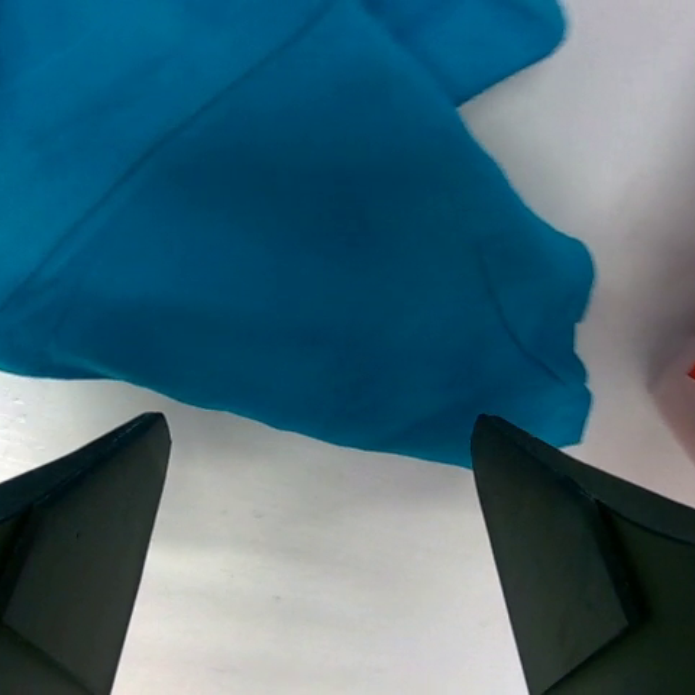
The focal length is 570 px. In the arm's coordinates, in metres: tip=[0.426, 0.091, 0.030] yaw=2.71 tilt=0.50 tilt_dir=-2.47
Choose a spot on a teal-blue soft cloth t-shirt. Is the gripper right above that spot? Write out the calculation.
Teal-blue soft cloth t-shirt: at (233, 206)
Going straight down, the gripper lands at: (300, 386)
Gap right in the image ≈ -0.016 m
Gap up in the image ≈ 0.053 m
Image right, in the arm's axes = (cos(yaw), sin(yaw)) = (cos(2.71), sin(2.71)) = (-0.908, 0.418)
Image up, in the arm's axes = (-sin(yaw), cos(yaw)) = (-0.418, -0.908)
Move = gap right * image right + gap up * image up = -0.016 * (-0.908, 0.418) + 0.053 * (-0.418, -0.908) = (-0.008, -0.055) m
Goal = tip + move = (0.426, 0.091) + (-0.008, -0.055) = (0.418, 0.036) m
Length of the move = sqrt((-0.008)^2 + (-0.055)^2) = 0.056 m
Lined up (within 0.02 m)? 0.056 >= 0.02, so no
